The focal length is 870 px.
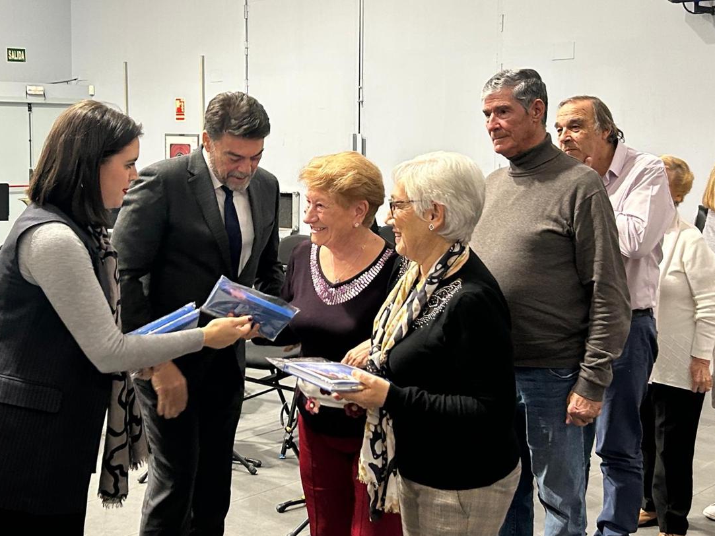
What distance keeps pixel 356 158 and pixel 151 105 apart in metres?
8.30

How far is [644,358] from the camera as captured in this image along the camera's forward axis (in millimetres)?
3024

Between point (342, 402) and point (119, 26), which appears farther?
point (119, 26)

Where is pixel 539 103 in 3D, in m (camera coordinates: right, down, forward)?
(0.55, -0.49, 2.60)

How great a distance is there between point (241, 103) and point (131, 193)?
414 mm

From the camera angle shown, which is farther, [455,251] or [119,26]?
[119,26]

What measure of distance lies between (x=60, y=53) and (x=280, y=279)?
9.72m

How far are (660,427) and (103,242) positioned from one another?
8.02 feet

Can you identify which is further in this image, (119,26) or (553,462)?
(119,26)

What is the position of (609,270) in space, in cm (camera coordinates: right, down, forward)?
(73, 1, 249)

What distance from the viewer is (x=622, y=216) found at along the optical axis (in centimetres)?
295

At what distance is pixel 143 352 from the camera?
2.07m

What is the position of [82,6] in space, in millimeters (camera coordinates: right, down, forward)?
(-3581, -3414, 11312)

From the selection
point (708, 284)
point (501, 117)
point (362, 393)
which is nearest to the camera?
point (362, 393)

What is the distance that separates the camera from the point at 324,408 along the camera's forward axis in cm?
240

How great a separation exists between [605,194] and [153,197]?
131 cm

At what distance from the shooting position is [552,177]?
8.42 feet

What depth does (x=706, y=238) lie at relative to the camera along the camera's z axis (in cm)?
390

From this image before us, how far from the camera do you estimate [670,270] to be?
11.3 feet

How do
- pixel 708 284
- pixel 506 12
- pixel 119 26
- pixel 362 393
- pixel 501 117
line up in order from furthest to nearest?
pixel 119 26 > pixel 506 12 > pixel 708 284 > pixel 501 117 > pixel 362 393

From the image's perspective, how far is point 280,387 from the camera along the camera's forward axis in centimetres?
472

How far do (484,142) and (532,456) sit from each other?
4680mm

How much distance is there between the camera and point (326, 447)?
2.42 metres
